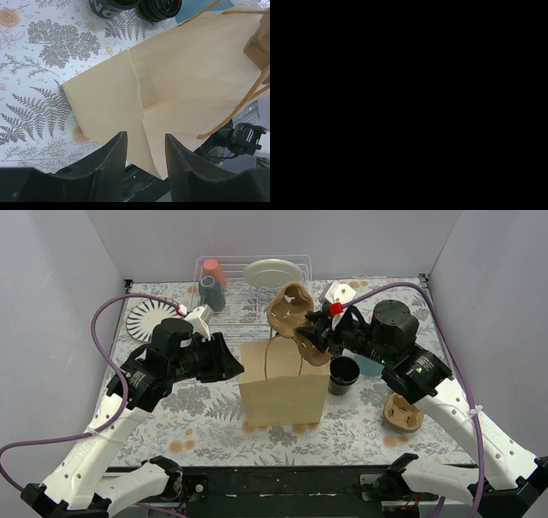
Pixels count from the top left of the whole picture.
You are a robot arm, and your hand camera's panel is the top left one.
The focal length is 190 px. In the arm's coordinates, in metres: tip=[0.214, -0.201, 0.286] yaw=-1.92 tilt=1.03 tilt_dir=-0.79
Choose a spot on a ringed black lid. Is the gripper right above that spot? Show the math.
Ringed black lid: at (160, 7)
Spot straight below the gripper: (68, 123)
Gap right in the image ≈ 0.169 m
Gap up in the image ≈ 0.255 m
Image right, in the arm's axes = (cos(yaw), sin(yaw)) = (cos(-1.92), sin(-1.92)) = (-0.342, -0.940)
Image up, in the arm's axes = (-sin(yaw), cos(yaw)) = (0.940, -0.342)
Move = gap right × image right + gap up × image up = 0.169 × (-0.342, -0.940) + 0.255 × (0.940, -0.342) = (0.182, -0.246) m
New position = tip + move = (0.214, -0.201) + (0.182, -0.246) = (0.396, -0.447) m
Distance to move = √(0.182² + (-0.246)²) = 0.306 m
Lined up (within 0.02 m)? 0.306 ≥ 0.02, so no
